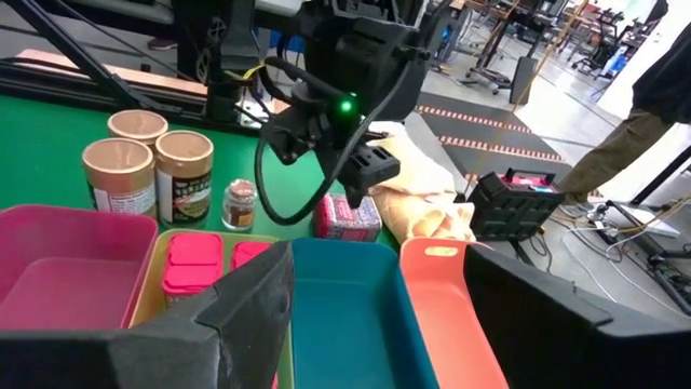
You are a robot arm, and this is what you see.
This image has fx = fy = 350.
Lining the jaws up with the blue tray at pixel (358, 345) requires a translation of 0 mm left and 232 mm down.
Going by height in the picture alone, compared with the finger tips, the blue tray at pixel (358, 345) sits lower.
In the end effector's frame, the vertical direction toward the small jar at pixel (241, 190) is down.
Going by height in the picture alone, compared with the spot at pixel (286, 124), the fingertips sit lower.
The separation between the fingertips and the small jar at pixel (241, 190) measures 353 mm.
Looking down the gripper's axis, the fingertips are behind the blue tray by 206 mm.
